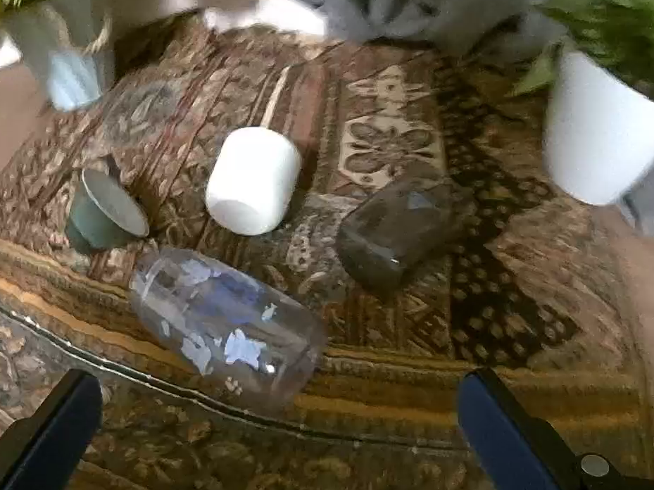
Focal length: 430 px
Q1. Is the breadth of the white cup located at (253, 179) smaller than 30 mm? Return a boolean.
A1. False

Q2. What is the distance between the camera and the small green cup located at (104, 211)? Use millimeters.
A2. Approx. 306 mm

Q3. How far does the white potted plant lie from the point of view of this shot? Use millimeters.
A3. Approx. 285 mm

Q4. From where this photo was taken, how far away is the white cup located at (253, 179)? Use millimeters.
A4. Approx. 321 mm

